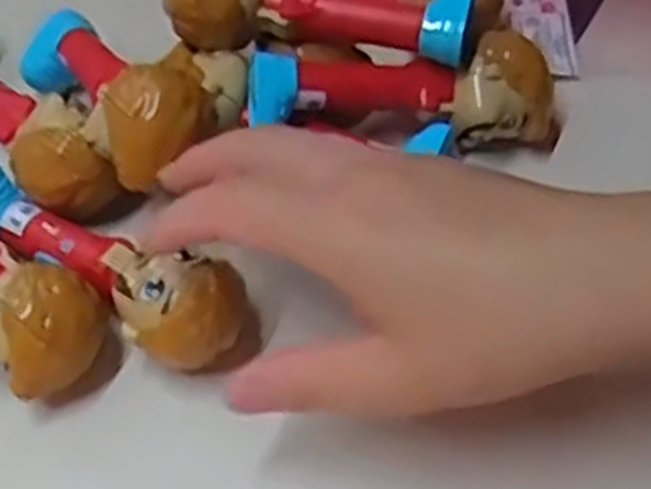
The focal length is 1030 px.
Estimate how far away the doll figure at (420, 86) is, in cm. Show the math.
Edge pixels: (246, 84), (553, 92)
Actual size: about 12.6 cm
Apparent size = sqrt((553 - 246)^2 + (92 - 84)^2) = 307 px
Depth = focal length * actual size / apparent size = 1030 * 12.6 / 307 = 42.3 cm
